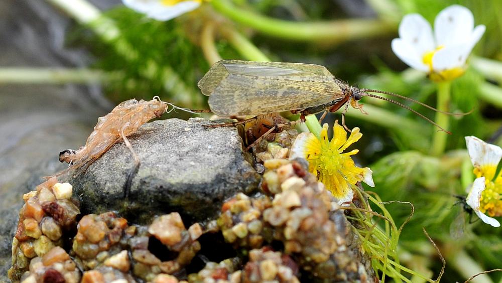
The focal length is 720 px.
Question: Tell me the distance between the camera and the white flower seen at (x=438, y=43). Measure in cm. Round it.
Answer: 12 centimetres

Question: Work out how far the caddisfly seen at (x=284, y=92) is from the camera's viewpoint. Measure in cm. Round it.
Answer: 9 centimetres

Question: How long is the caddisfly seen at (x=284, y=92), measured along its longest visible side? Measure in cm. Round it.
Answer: 4 centimetres

